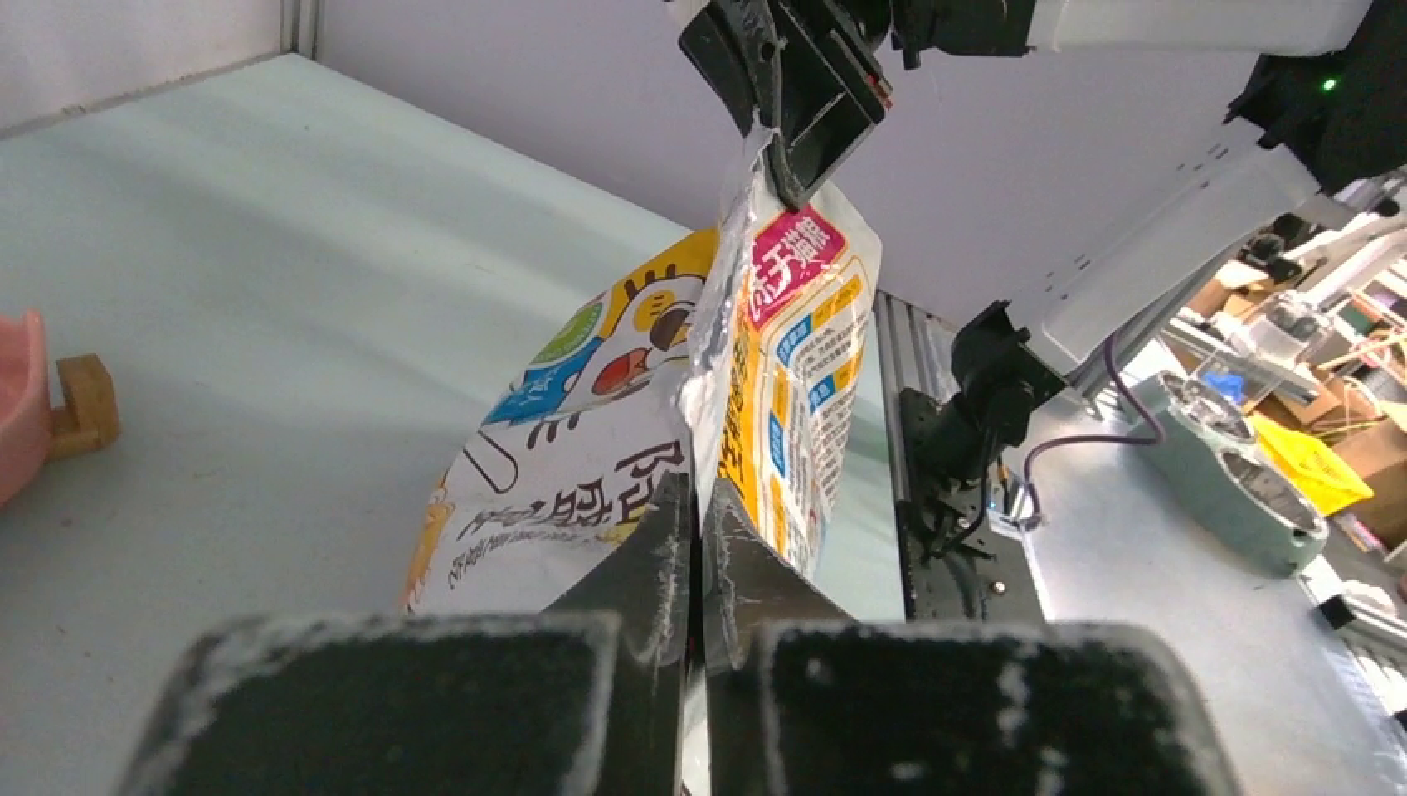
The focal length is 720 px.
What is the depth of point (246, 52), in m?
0.72
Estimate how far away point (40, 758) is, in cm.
26.5
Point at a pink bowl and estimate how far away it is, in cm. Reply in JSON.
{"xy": [27, 423], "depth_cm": 30.7}
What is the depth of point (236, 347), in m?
0.44
